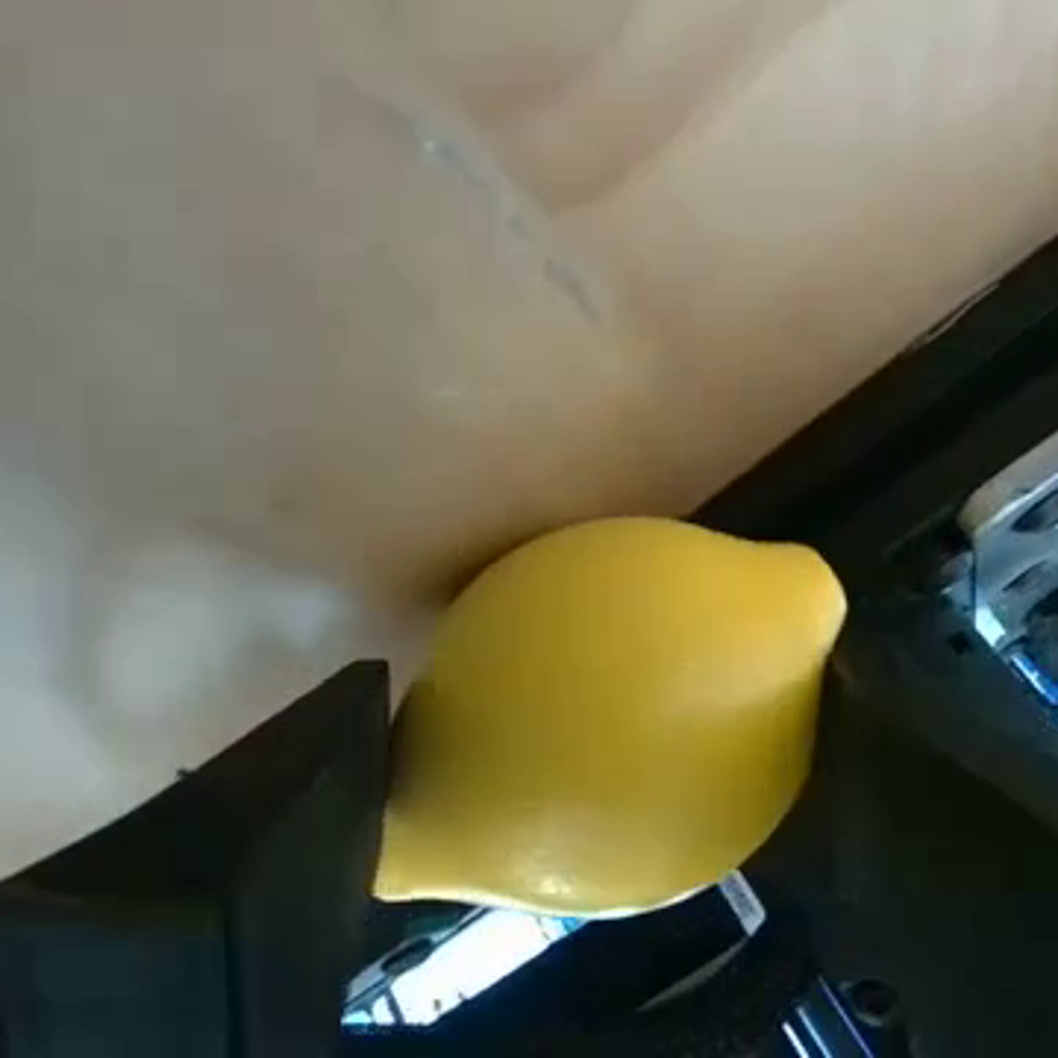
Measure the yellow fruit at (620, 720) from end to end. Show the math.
True size ~ 4.2 cm
Edge pixels: (409, 695), (809, 744)
Size in the image = sqrt((809 - 409)**2 + (744 - 695)**2) = 403 px
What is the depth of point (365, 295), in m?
0.074
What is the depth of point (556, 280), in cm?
8.4
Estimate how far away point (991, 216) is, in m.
0.114
